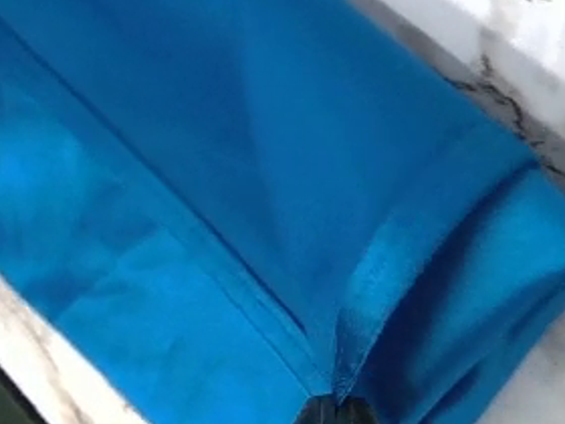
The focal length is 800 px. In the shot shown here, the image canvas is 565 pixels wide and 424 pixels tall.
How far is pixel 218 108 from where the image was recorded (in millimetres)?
184

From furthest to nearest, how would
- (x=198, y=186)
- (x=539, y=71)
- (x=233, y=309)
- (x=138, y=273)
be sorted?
(x=138, y=273), (x=233, y=309), (x=198, y=186), (x=539, y=71)

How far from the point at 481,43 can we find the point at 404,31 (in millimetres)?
17

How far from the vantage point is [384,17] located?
0.155 meters

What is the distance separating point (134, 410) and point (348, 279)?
0.157 m

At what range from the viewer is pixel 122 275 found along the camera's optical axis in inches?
9.74

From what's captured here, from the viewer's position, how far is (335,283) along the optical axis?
0.519 feet

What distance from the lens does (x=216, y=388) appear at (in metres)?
0.235

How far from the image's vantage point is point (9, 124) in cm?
26.1

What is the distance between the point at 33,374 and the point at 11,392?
0.039 m

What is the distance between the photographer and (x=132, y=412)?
0.286m

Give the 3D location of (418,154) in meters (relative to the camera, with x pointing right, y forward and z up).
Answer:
(0.024, 0.142, 0.010)

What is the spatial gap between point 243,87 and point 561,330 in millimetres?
84

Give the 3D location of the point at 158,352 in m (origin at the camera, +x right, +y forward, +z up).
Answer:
(-0.038, 0.249, -0.044)

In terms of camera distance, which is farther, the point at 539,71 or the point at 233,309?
the point at 233,309

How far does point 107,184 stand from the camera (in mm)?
237

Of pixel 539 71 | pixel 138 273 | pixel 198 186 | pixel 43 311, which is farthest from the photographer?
pixel 43 311

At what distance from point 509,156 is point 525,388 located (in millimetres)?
54

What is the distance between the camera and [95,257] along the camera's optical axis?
9.98 inches

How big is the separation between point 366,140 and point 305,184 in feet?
0.062

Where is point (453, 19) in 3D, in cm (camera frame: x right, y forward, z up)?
(3.1, 14.4, 3.4)

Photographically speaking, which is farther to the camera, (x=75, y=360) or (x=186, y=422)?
(x=75, y=360)

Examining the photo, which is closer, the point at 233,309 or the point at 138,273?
the point at 233,309
